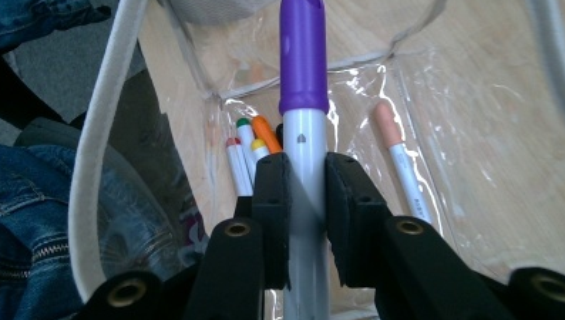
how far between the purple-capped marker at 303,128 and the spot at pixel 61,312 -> approx. 246 millimetres
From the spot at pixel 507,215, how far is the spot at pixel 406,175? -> approx. 108 millimetres
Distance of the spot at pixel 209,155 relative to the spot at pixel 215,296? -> approx. 274 millimetres
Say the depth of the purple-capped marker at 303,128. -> approx. 114 millimetres
